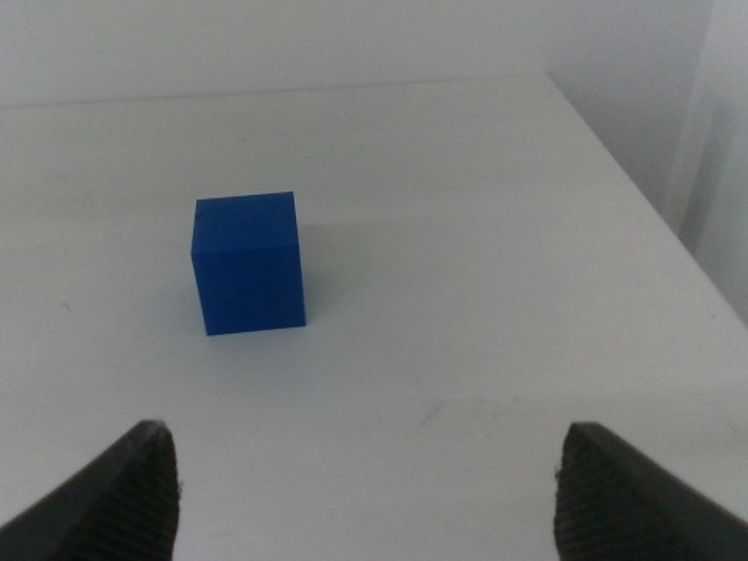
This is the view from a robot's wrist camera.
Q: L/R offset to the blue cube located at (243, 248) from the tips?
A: Left 1.8 inches.
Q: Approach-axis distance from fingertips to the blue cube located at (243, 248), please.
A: 8.3 inches.
